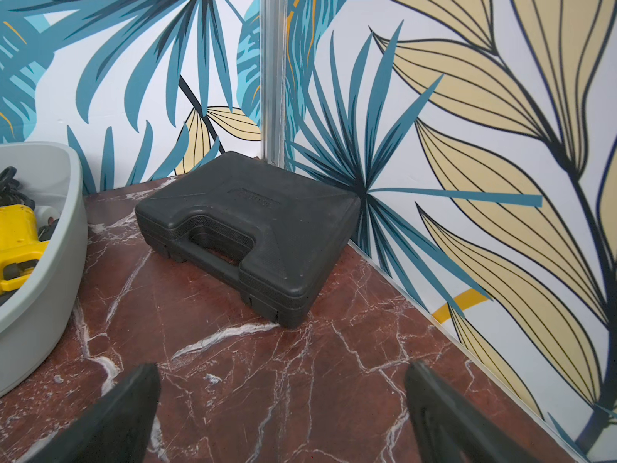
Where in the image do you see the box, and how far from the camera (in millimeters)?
(17, 320), 163 millimeters

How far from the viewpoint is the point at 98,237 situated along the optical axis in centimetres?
33.1

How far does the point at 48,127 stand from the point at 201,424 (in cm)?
44.6

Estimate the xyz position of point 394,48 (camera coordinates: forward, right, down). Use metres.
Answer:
(0.298, 0.093, -0.190)

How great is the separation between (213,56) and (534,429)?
59.4cm

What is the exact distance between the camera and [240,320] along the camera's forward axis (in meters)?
0.273

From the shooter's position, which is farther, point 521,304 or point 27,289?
point 521,304

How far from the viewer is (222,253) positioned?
321 millimetres

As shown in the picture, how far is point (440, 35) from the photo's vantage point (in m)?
0.258

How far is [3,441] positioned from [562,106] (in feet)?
1.561

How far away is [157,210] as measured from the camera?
0.937 ft

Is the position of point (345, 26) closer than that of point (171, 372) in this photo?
No

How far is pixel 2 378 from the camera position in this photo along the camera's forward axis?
0.570ft

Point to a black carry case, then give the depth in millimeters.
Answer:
(253,224), 285 millimeters

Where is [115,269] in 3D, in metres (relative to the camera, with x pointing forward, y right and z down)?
(0.296, -0.239, 0.044)

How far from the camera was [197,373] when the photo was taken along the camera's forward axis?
0.752 ft

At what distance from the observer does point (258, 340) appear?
0.855 ft

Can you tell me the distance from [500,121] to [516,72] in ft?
0.114

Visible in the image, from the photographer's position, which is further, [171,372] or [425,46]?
[425,46]
